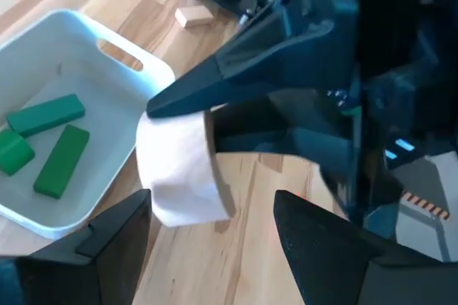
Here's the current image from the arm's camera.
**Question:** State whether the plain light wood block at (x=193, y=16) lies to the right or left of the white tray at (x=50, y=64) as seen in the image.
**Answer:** Right

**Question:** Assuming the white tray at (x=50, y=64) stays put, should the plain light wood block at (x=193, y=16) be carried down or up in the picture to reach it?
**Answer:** Down

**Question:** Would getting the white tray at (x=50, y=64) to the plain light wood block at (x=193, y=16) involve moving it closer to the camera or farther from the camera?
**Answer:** Farther

